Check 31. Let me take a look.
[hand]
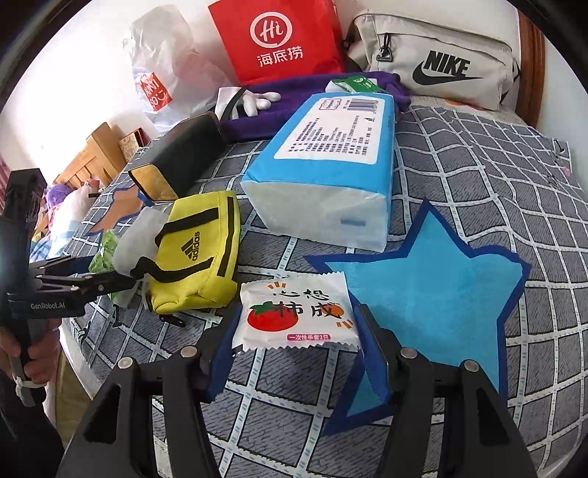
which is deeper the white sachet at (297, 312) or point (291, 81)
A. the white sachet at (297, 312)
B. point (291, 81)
B. point (291, 81)
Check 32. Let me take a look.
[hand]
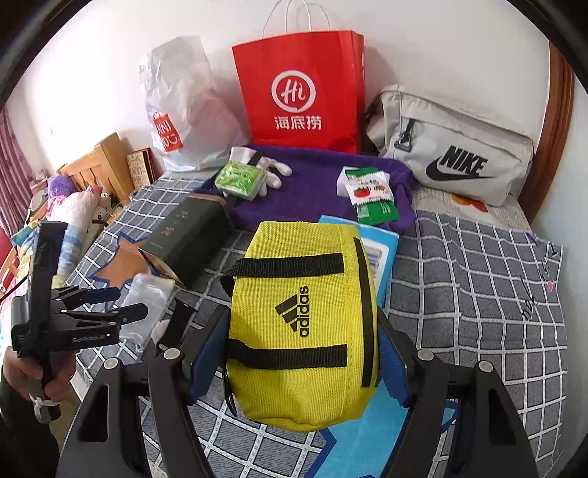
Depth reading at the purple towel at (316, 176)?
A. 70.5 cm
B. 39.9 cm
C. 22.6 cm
B. 39.9 cm
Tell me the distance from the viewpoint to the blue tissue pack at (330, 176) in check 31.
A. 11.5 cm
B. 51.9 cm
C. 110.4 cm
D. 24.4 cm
A. 11.5 cm
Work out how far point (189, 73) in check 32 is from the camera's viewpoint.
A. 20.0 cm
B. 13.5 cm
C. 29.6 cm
C. 29.6 cm
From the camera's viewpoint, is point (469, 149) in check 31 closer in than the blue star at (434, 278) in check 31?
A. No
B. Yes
A. No
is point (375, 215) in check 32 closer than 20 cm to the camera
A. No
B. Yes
A. No
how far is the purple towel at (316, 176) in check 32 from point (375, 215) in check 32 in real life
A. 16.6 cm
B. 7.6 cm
A. 16.6 cm
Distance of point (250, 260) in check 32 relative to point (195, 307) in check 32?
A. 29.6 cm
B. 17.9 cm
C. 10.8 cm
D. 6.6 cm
B. 17.9 cm
